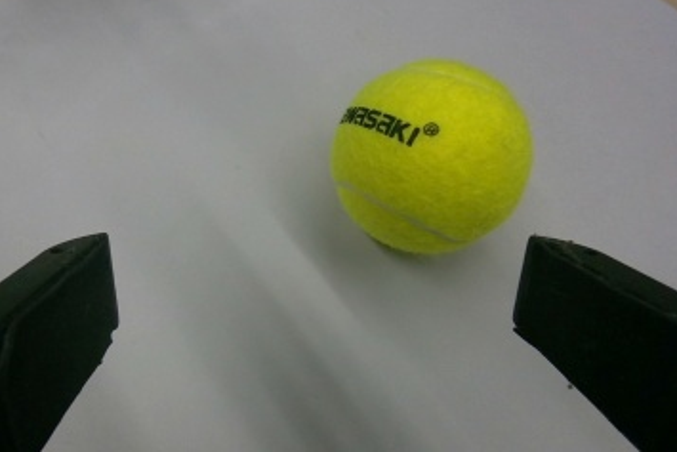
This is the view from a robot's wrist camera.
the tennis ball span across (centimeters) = 6
